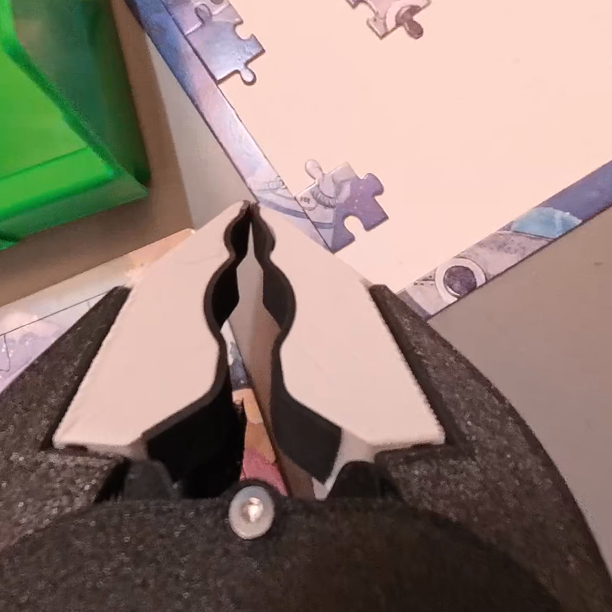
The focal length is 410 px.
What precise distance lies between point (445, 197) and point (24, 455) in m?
0.163

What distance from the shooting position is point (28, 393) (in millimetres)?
68

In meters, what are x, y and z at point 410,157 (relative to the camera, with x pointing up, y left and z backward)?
(0.064, -0.043, -0.172)

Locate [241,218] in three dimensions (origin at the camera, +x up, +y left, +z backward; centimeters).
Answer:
(2.7, 2.0, -11.9)

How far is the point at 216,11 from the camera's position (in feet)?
0.582

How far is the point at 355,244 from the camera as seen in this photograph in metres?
0.174

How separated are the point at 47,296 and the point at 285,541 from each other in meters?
0.178

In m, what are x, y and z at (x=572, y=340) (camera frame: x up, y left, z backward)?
(-0.010, -0.097, -0.169)

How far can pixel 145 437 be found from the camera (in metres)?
0.065

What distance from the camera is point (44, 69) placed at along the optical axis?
88 millimetres

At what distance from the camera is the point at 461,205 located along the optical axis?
171 mm

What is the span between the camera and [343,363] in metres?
0.080

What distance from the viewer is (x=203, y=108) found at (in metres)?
0.178

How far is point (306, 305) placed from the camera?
9.2 cm
